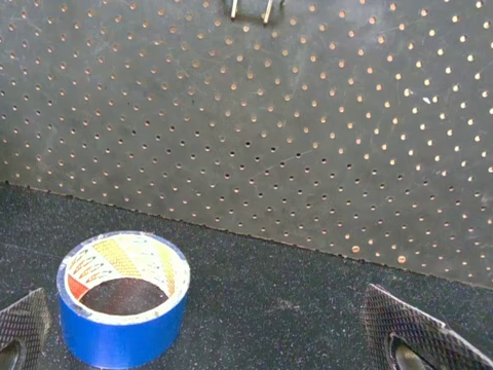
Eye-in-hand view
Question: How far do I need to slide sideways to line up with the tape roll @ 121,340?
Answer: 0.055 metres to the left

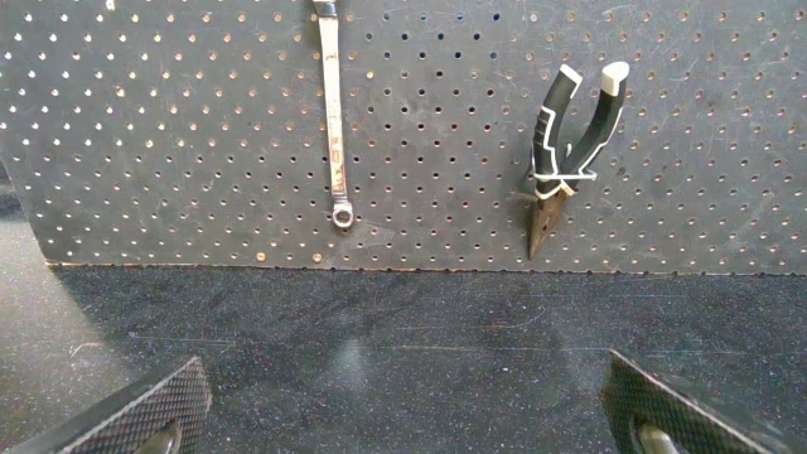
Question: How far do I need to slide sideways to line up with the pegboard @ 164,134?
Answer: 0.205 metres to the left

